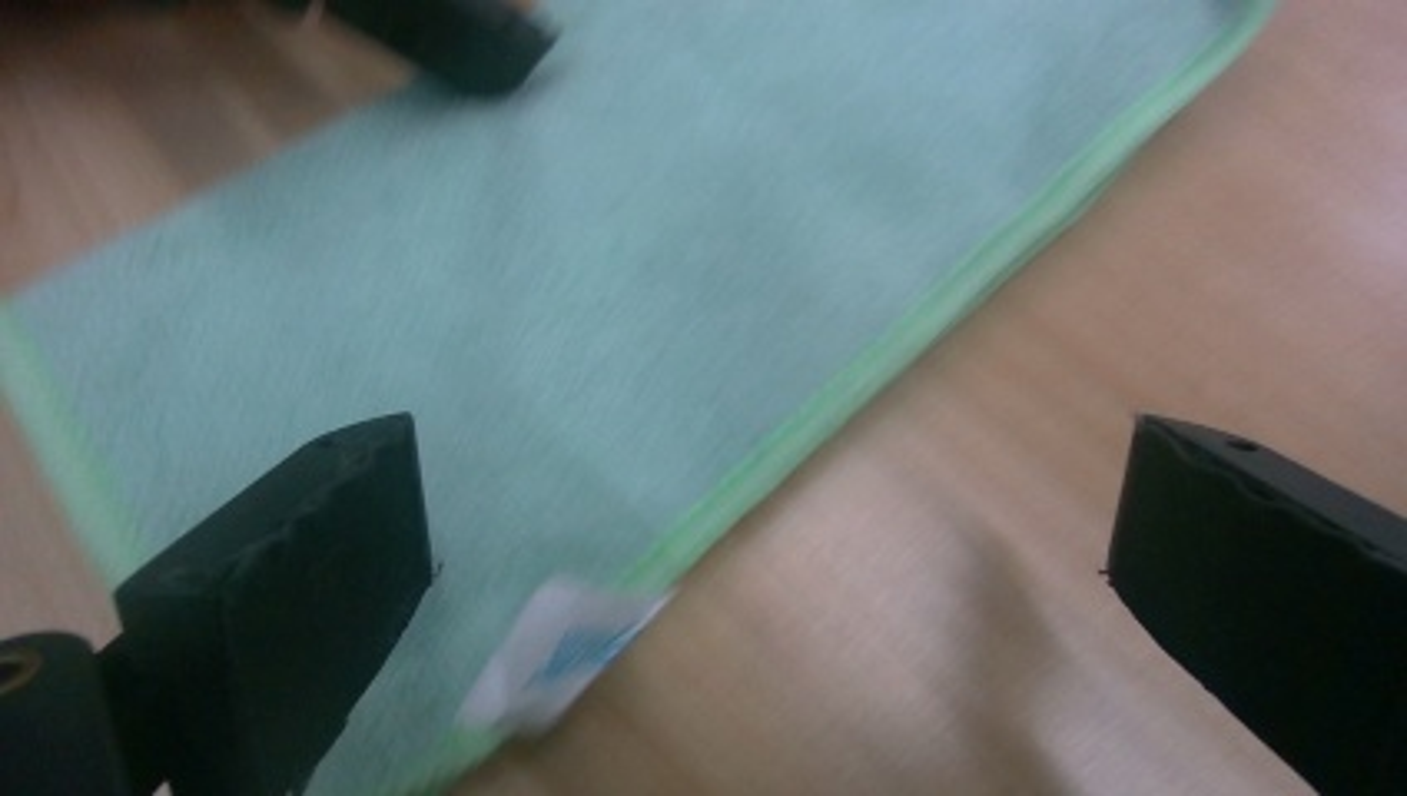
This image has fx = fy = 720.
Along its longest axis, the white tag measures 2.7 centimetres.
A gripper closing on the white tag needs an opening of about 1.5 centimetres.
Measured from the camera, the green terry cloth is 14.2 centimetres away.
